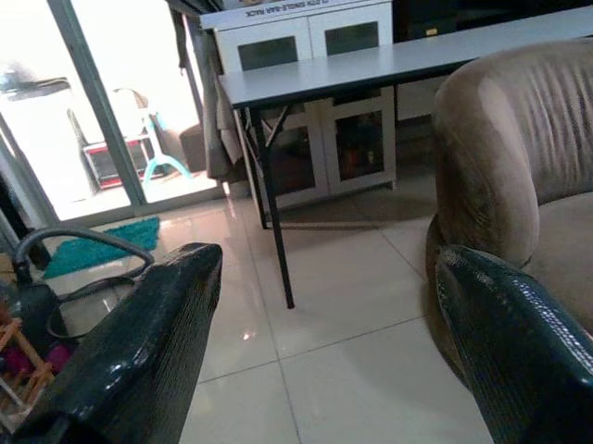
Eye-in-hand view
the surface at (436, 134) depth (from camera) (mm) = 802
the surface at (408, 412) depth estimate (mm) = 906
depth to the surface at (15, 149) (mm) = 1770
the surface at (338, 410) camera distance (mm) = 928
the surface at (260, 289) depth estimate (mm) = 1361
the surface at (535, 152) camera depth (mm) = 881
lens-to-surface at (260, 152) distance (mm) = 1004
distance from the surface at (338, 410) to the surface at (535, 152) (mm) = 773
